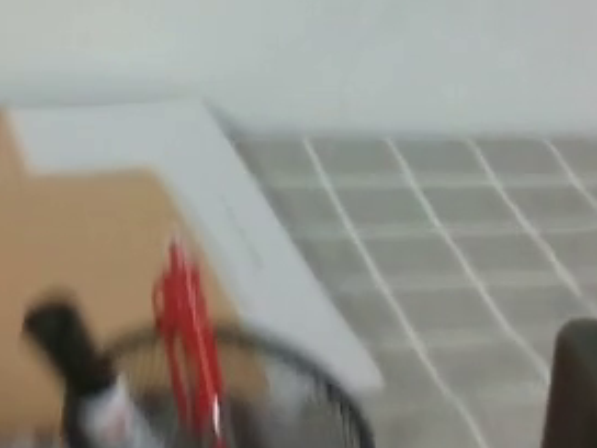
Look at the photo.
- Find the depth of the spot at [69, 130].
- around 64.2 cm
- Depth to the red pen seen at [187, 352], please.
- around 41.6 cm
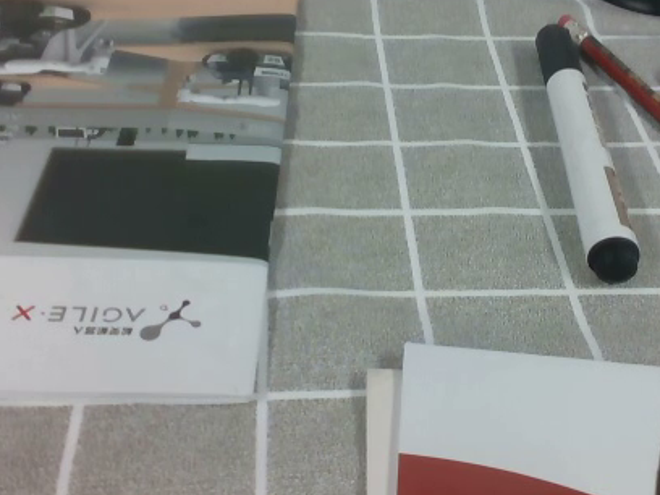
- Find the depth of the spot at [227, 334].
- around 28.5 cm
- Depth to the red-and-white booklet seen at [513, 492], please.
- around 24.5 cm
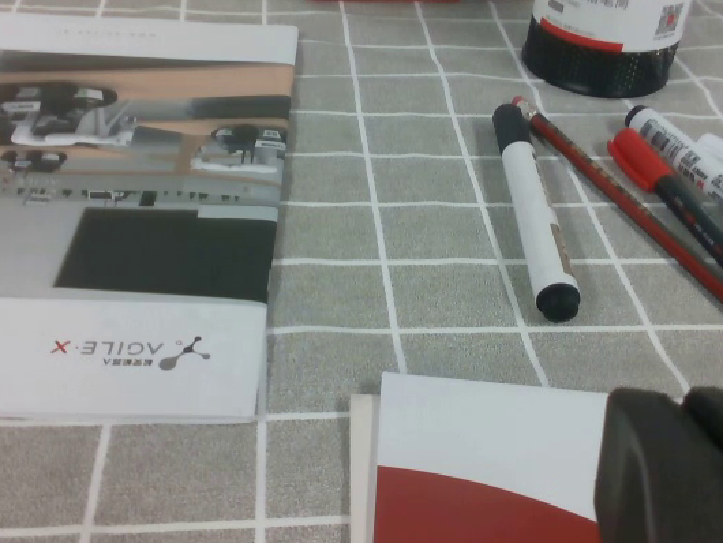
- Find the depth of the red-and-white booklet seen at [474, 512].
- around 24.2 cm
- Depth to the brochure seen at [104, 210], please.
- around 34.4 cm
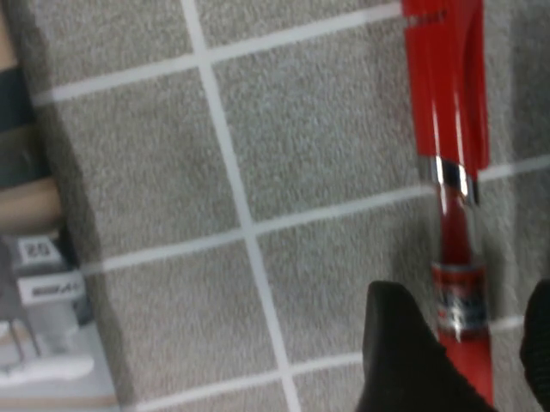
- Find the depth of the pen seen at [449, 164].
- around 11.1 cm
- Depth to the spot at [421, 380], please.
- around 5.6 cm
